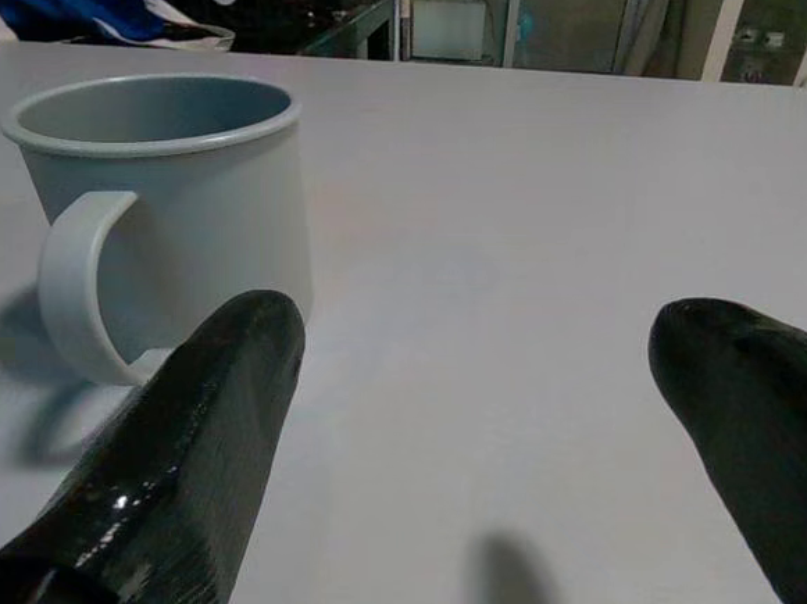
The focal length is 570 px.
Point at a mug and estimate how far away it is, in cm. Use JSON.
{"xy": [167, 181], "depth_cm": 14.5}
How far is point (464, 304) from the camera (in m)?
0.228
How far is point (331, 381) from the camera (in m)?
0.186
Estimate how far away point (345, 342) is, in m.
0.204
